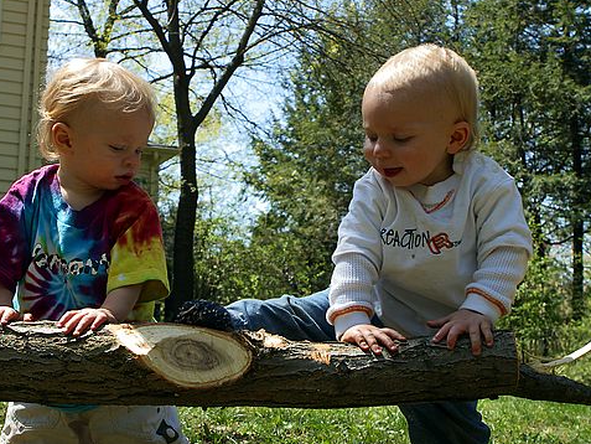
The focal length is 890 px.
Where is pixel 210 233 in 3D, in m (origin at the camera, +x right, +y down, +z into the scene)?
(-1.96, 0.27, 20.39)

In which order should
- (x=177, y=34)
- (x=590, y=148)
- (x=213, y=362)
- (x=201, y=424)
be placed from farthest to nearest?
(x=590, y=148) → (x=177, y=34) → (x=201, y=424) → (x=213, y=362)

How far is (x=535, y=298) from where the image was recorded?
13659mm

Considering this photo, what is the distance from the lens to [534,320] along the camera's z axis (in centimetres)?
1349

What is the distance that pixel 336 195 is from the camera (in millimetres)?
28519

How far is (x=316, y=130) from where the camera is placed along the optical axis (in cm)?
2942

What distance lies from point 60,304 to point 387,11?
45.0 feet

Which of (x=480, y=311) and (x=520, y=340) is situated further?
(x=520, y=340)

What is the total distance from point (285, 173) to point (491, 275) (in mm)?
26664

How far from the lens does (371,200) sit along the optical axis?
328 cm

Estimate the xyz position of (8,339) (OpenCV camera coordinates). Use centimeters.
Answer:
(-82, 33, 251)

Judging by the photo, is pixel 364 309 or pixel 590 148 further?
pixel 590 148

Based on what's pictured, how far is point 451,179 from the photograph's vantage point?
3.25 metres

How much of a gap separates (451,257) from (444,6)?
27.1m

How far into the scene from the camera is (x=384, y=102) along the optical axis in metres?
3.07

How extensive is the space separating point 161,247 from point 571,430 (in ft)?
16.2

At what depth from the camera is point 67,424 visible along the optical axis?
9.69 feet

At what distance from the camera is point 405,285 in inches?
130

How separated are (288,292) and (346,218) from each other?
14.9 metres

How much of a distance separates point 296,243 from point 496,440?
15.0 meters

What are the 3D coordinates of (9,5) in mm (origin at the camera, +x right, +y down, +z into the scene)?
(-4975, -3758, 15444)

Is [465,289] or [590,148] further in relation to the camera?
[590,148]

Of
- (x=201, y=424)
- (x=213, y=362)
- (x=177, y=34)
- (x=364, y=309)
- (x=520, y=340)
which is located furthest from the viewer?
(x=177, y=34)
